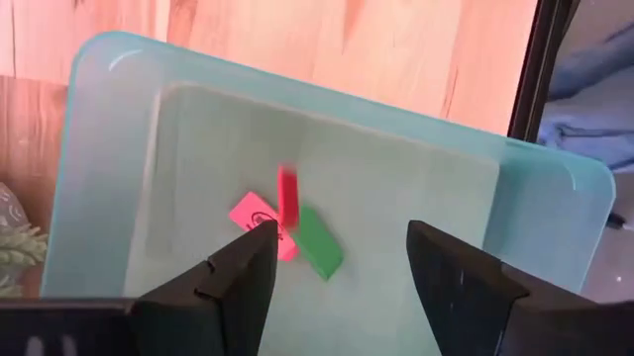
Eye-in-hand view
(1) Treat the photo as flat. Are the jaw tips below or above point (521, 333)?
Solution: above
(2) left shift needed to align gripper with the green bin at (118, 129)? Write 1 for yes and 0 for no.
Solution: 1
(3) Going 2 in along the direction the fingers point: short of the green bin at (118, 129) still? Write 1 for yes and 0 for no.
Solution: 1
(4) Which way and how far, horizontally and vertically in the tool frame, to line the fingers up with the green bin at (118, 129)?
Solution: left 4.9 in, up 0.8 in
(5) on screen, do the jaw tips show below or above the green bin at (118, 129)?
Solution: below
